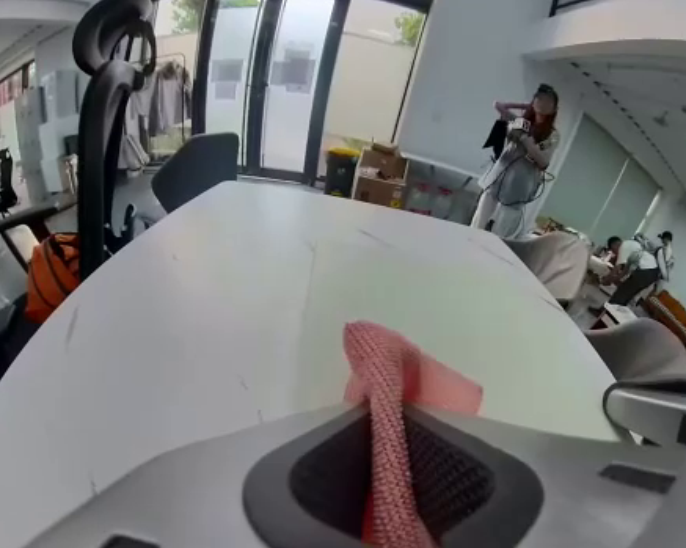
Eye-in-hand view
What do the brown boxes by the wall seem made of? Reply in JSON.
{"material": "cardboard"}
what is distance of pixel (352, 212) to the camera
About 467 mm
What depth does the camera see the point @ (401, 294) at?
About 281 mm
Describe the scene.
A gripper holds a pink-red textured cloth over a large white table in a bright room with glass doors. Chairs stand around the table, and cardboard boxes and a clothes rack are near the far wall. A person with long hair stands beyond the table, and other people are in the background at right.
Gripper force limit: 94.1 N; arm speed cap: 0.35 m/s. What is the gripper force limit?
The gripper force limit is 94.1 N.
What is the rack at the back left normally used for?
It is normally used for hanging clothes.
